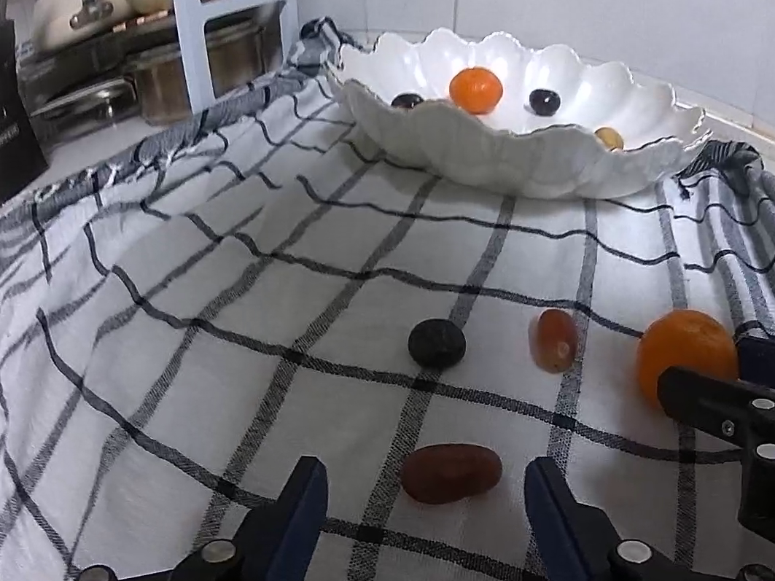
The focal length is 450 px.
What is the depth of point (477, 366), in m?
0.18
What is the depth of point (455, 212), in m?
0.25
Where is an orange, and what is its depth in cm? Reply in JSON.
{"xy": [686, 337], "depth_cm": 14.9}
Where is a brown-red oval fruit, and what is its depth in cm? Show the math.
Position in the image: (450, 483)
Edges: (400, 481), (502, 464)
Span in the image = √((502 − 400)² + (481 − 464)²) = 103 px
True span ≈ 3.3 cm
Distance from the camera = focal length × true span / span in the image = 450 × 3.3 / 103 = 14.4 cm
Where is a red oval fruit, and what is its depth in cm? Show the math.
Position in the image: (552, 339)
Edges: (554, 308), (554, 374)
Span in the image = 374 − 308 = 66 px
True span ≈ 2.8 cm
Distance from the camera = focal length × true span / span in the image = 450 × 2.8 / 66 = 19.1 cm
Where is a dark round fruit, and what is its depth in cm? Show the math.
Position in the image: (436, 342)
Edges: (407, 345), (466, 345)
Span in the image = 466 − 407 = 59 px
True span ≈ 2.3 cm
Distance from the camera = focal length × true span / span in the image = 450 × 2.3 / 59 = 17.5 cm
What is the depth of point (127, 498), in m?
0.13
